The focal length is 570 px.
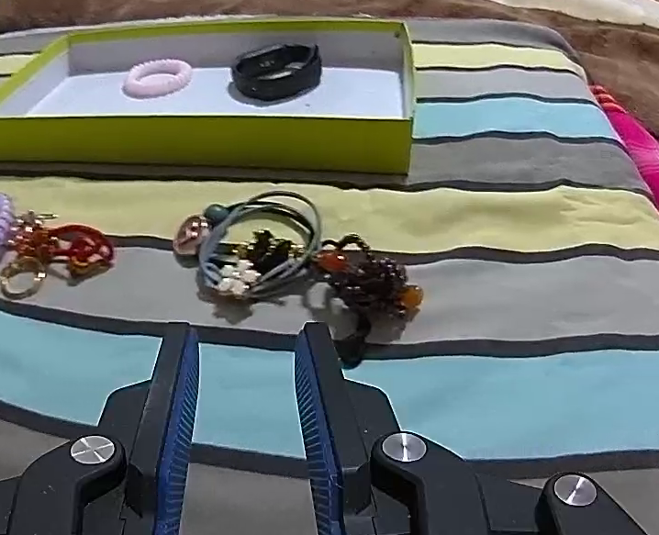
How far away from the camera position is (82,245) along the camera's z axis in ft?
0.793

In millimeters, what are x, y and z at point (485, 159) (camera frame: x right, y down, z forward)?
(86, -57, 297)

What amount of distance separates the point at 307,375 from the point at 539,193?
20.8 centimetres

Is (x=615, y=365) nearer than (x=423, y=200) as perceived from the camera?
Yes

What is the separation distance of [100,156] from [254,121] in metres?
0.098

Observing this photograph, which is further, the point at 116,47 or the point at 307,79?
the point at 116,47

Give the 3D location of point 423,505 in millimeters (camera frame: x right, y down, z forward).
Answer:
(14, 32, 72)

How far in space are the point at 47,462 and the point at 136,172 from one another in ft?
0.821

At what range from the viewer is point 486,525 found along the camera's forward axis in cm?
6.8

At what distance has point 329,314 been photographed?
0.224 m

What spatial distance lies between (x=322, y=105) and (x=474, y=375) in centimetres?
21.3

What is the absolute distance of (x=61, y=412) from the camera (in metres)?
0.186

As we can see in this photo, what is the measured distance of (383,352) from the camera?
209mm

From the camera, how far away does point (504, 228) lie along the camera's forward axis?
256 mm

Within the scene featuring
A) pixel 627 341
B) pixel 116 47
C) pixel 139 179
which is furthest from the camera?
pixel 116 47

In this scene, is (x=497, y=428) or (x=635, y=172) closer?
(x=497, y=428)

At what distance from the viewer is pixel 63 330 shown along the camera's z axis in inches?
8.48

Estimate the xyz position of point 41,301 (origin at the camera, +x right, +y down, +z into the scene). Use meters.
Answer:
(-0.126, 0.018, 0.228)

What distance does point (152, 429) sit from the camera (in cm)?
8.4

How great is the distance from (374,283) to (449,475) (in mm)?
132

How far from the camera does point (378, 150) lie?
0.284 m

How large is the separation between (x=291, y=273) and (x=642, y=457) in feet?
0.507

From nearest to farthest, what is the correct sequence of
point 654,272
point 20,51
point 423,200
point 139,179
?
point 654,272, point 423,200, point 139,179, point 20,51
